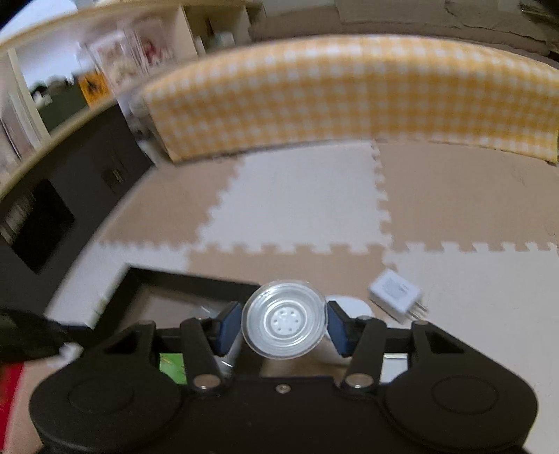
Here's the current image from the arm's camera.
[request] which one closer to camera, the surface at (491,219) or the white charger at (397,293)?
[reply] white charger at (397,293)
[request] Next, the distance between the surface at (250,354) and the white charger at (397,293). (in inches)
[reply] 5.9
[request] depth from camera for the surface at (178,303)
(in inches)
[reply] 12.3
